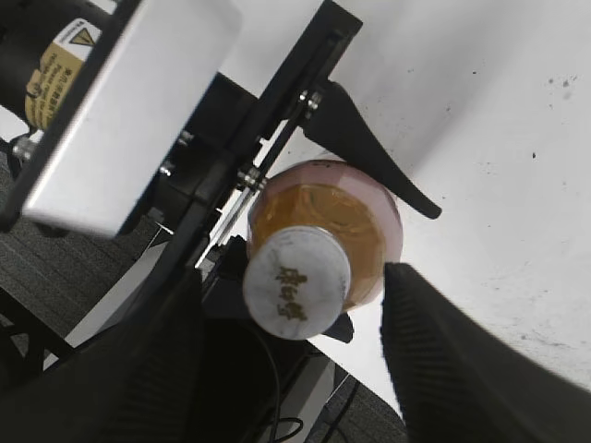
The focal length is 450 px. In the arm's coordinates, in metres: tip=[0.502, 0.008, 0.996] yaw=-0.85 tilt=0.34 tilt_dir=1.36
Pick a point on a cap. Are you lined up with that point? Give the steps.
Cap: at (295, 283)
Where the gripper would land: (298, 288)
Gap right in the picture ≈ -0.001 m
Gap up in the picture ≈ 0.001 m
Picture right, in the arm's axes = (cos(yaw), sin(yaw)) = (cos(-0.85), sin(-0.85)) = (0.660, -0.751)
Picture up, in the arm's axes = (-sin(yaw), cos(yaw)) = (0.751, 0.660)
Move = gap right · picture right + gap up · picture up = -0.001 · (0.660, -0.751) + 0.001 · (0.751, 0.660) = (0.000, 0.001) m
New position = tip + move = (0.502, 0.008) + (0.000, 0.001) = (0.502, 0.009) m
Length of the move = √(0.000² + 0.001²) = 0.001 m
Lined up (within 0.02 m)? 0.001 < 0.02, so yes
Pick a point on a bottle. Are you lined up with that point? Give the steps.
Bottle: at (332, 217)
Where the gripper would land: (298, 288)
Gap right in the picture ≈ 0.005 m
Gap up in the picture ≈ 0.014 m
Picture right, in the arm's axes = (cos(yaw), sin(yaw)) = (cos(-0.85), sin(-0.85)) = (0.660, -0.751)
Picture up, in the arm's axes = (-sin(yaw), cos(yaw)) = (0.751, 0.660)
Move = gap right · picture right + gap up · picture up = 0.005 · (0.660, -0.751) + 0.014 · (0.751, 0.660) = (0.014, 0.005) m
New position = tip + move = (0.502, 0.008) + (0.014, 0.005) = (0.516, 0.013) m
Length of the move = √(0.014² + 0.005²) = 0.015 m
Lined up (within 0.02 m)? 0.015 < 0.02, so yes
